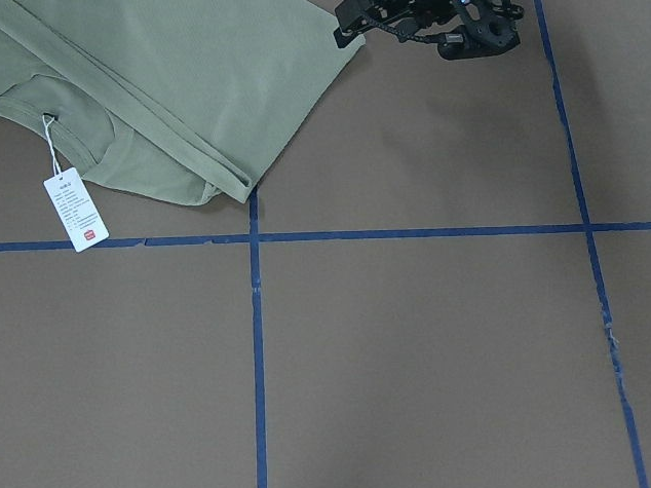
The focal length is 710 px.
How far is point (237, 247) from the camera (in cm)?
82.8
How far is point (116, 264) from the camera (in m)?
0.812
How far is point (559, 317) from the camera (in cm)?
81.0
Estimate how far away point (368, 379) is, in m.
0.775
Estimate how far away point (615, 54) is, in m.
0.966
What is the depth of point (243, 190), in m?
0.823
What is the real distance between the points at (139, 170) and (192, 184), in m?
0.068
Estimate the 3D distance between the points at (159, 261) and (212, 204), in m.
0.090
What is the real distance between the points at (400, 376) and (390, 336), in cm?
4.4
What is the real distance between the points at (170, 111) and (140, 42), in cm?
11.1
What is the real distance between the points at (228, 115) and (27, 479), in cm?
45.0
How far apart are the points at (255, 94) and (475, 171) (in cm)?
29.2
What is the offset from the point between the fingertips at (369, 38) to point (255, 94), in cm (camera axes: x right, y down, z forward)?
-13.6, 5.7, 9.0
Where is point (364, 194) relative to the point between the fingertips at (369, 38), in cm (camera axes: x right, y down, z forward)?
-0.2, 18.1, 5.0
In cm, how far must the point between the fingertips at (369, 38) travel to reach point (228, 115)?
20.2
